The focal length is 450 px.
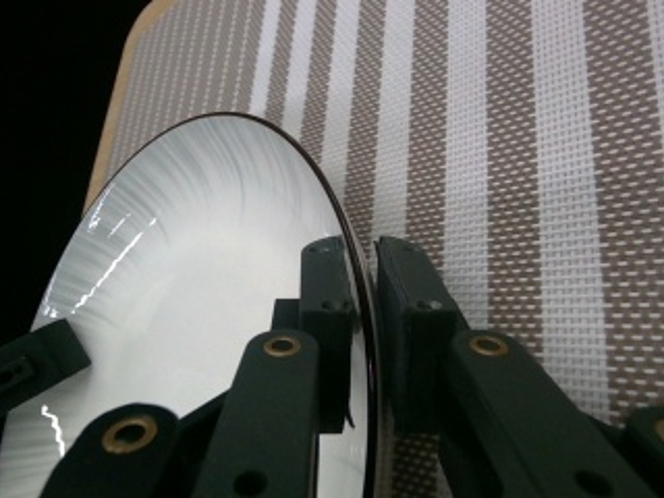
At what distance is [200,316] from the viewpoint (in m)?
0.162

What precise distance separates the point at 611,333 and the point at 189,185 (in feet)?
0.457

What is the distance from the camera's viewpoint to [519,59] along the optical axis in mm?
111

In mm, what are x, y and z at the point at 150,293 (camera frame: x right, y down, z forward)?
(-74, 18, 182)

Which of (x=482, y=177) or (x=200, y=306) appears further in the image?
(x=200, y=306)

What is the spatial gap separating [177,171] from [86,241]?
0.056 meters

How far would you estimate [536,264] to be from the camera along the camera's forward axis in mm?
96

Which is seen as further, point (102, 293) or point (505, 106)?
point (102, 293)

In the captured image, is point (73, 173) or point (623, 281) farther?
point (73, 173)

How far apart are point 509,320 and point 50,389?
18.4 centimetres

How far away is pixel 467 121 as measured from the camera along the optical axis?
11.6cm

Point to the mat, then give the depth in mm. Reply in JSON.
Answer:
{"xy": [528, 156], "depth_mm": 103}

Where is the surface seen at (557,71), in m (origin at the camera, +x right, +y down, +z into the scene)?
(0.051, -0.041, 0.104)

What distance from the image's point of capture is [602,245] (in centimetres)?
8.9

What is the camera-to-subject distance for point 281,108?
0.567ft

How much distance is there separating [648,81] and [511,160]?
0.029 metres

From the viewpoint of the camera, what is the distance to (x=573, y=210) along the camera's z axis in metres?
0.094

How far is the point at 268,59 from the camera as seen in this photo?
18.8cm
